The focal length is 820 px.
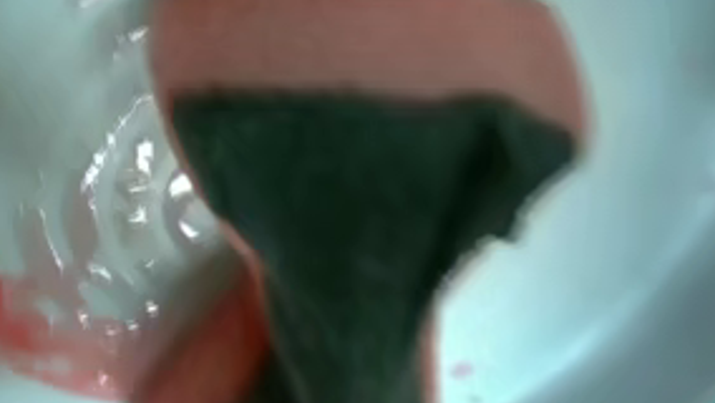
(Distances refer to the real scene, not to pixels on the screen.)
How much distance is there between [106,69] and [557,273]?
8.6 centimetres

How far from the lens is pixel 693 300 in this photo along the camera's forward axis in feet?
0.501

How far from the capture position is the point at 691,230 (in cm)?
14.7

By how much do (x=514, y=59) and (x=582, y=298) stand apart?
0.066 metres

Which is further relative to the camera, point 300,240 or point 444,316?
point 444,316

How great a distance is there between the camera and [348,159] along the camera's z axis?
0.086 m

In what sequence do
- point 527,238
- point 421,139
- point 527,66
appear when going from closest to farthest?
1. point 421,139
2. point 527,66
3. point 527,238

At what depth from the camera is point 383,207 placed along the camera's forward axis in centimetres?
8.8

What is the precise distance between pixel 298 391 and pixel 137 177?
0.124ft

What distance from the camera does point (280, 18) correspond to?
0.094 metres

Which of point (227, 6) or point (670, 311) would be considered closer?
point (227, 6)

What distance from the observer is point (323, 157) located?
8.6cm

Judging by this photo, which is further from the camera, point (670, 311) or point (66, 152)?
point (670, 311)

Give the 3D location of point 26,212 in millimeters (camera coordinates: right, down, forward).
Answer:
(-47, 2, 114)

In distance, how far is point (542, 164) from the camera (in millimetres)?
91

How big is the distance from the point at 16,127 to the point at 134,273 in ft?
0.098

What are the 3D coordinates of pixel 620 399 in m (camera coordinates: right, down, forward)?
(0.052, 0.039, 0.161)

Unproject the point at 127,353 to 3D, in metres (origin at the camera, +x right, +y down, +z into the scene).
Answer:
(-0.039, 0.026, 0.135)

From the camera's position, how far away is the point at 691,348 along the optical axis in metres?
0.154

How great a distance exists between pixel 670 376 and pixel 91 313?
0.354 feet

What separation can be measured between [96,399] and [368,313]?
67mm

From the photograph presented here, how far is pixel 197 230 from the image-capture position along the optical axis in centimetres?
12.3

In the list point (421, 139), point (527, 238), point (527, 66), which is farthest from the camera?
point (527, 238)
